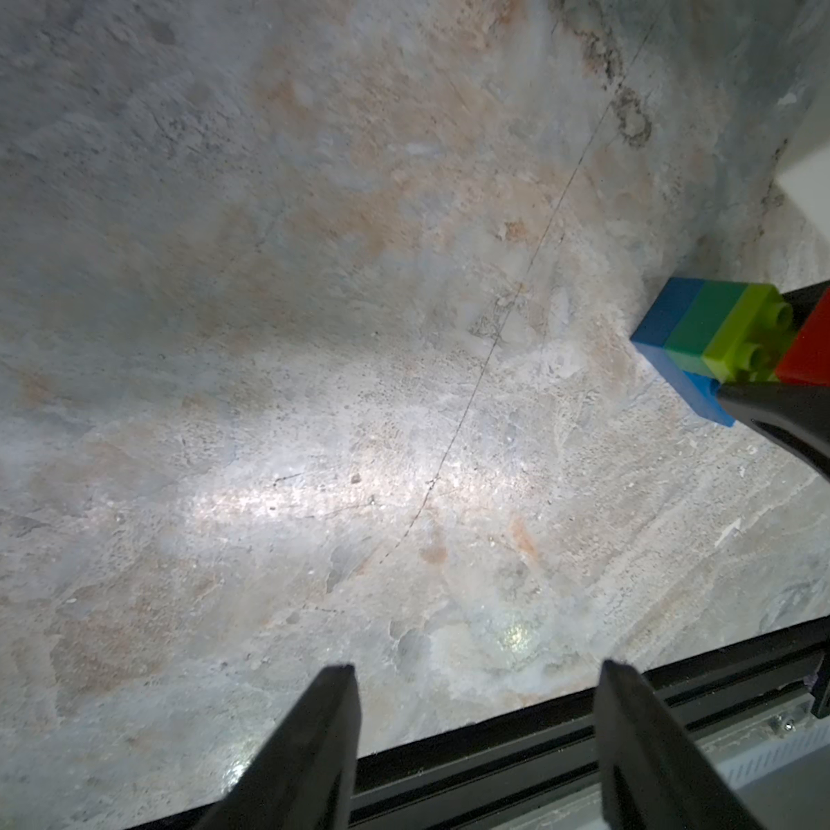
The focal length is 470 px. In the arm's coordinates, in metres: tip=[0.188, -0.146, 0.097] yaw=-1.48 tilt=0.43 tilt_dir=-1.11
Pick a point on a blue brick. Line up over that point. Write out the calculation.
Blue brick: pixel (697, 390)
Spot straight below the gripper: (378, 491)
Gap right in the image ≈ 0.134 m
Gap up in the image ≈ 0.028 m
Image right, in the arm's axes = (cos(yaw), sin(yaw)) = (cos(-1.48), sin(-1.48)) = (0.091, -0.996)
Image up, in the arm's axes = (-sin(yaw), cos(yaw)) = (0.996, 0.091)
Move = gap right * image right + gap up * image up = 0.134 * (0.091, -0.996) + 0.028 * (0.996, 0.091) = (0.040, -0.131) m
New position = tip + move = (0.188, -0.146) + (0.040, -0.131) = (0.228, -0.277) m
Distance to move = sqrt(0.040^2 + (-0.131)^2) = 0.137 m
Already lined up (within 0.02 m)? 0.137 >= 0.02, so no
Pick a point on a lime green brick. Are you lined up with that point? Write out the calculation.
Lime green brick: pixel (743, 353)
Spot straight below the gripper: (378, 491)
Gap right in the image ≈ 0.129 m
Gap up in the image ≈ 0.047 m
Image right, in the arm's axes = (cos(yaw), sin(yaw)) = (cos(-1.48), sin(-1.48)) = (0.091, -0.996)
Image up, in the arm's axes = (-sin(yaw), cos(yaw)) = (0.996, 0.091)
Move = gap right * image right + gap up * image up = 0.129 * (0.091, -0.996) + 0.047 * (0.996, 0.091) = (0.059, -0.124) m
New position = tip + move = (0.188, -0.146) + (0.059, -0.124) = (0.247, -0.270) m
Distance to move = sqrt(0.059^2 + (-0.124)^2) = 0.137 m
Lined up (within 0.02 m)? 0.137 >= 0.02, so no
